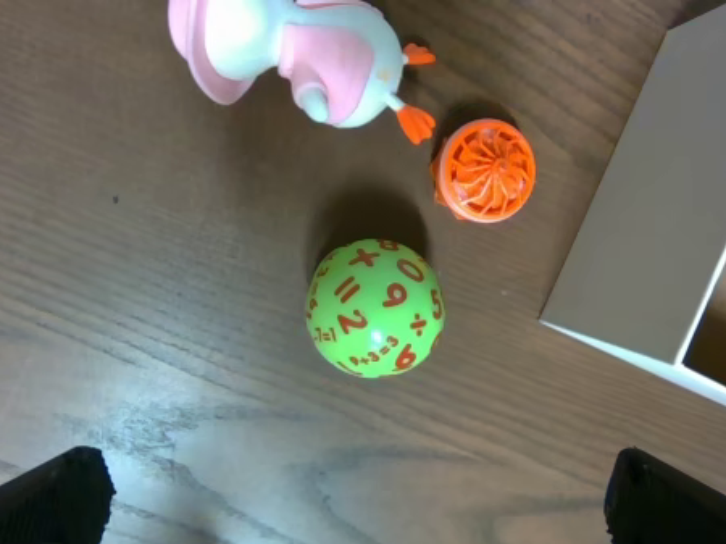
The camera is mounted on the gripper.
**Question:** With a horizontal ruler's zero at the left edge of the photo, which has the smaller reading, the pink-and-white duck toy or the orange disc?
**Answer:** the pink-and-white duck toy

**Question:** From the camera's view, does the orange disc add to the count of things on the gripper's right side?
**Answer:** yes

**Question:** If the photo is revealed on screen with an upward wipe, which of the green number ball or the orange disc shows up first?
**Answer:** the green number ball

